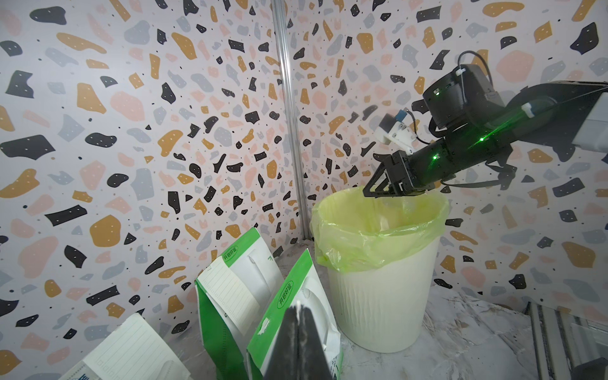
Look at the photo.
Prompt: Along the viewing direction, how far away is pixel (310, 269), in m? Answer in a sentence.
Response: From the viewpoint of this photo, pixel (310, 269) is 0.399 metres away.

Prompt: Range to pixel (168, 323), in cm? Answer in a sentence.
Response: Pixel (168, 323) has a depth from the camera of 59.3 centimetres.

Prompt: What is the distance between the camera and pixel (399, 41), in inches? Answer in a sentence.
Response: In this image, the depth of pixel (399, 41) is roughly 22.2 inches.

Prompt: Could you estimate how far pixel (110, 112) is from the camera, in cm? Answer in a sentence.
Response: From the lens, pixel (110, 112) is about 44.8 centimetres away.

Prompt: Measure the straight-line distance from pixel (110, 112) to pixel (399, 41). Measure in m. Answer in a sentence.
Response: The distance from pixel (110, 112) to pixel (399, 41) is 0.707 metres.

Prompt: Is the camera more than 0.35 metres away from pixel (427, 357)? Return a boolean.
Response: true

